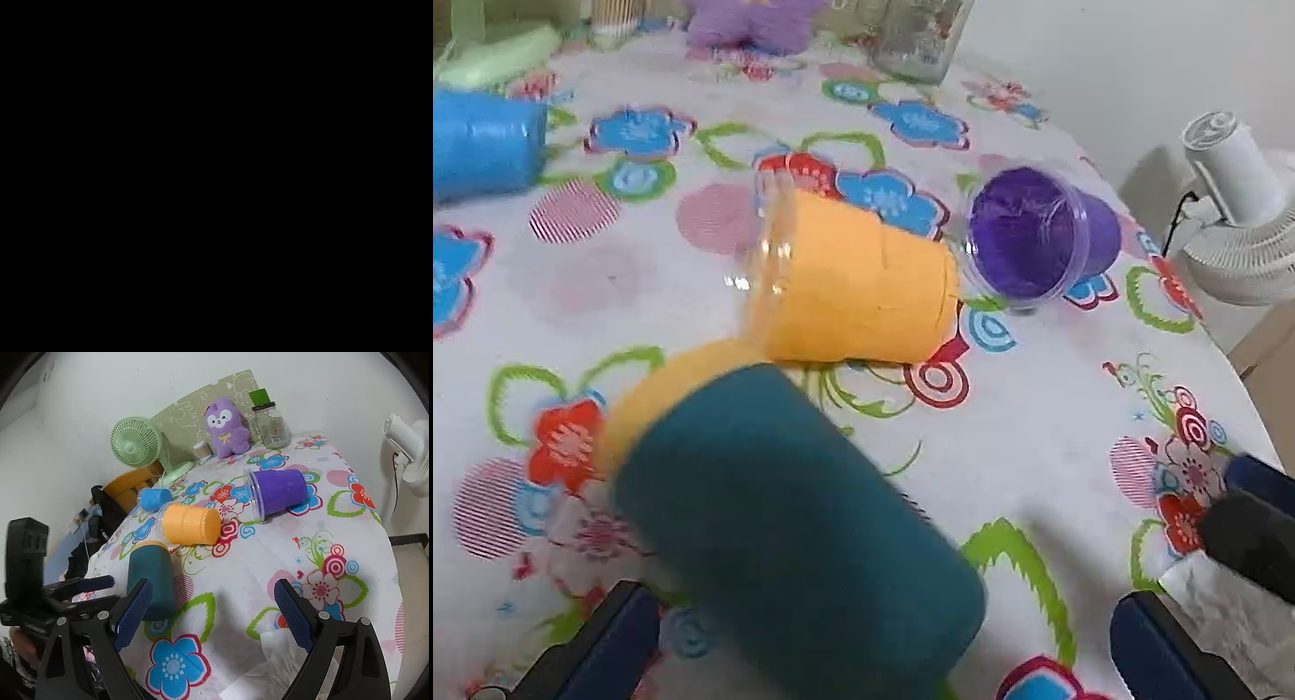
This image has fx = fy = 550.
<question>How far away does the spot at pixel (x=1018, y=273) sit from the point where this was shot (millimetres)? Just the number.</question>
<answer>288</answer>
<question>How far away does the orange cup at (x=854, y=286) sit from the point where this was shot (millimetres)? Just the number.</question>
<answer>187</answer>
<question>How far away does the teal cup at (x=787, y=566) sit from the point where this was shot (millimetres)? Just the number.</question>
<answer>123</answer>
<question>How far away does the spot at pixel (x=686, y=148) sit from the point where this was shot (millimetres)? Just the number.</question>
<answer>321</answer>
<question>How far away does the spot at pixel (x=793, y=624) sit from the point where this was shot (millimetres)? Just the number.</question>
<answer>120</answer>
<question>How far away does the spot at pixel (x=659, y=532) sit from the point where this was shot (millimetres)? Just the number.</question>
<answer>131</answer>
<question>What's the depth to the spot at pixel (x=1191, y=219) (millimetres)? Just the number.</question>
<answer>657</answer>
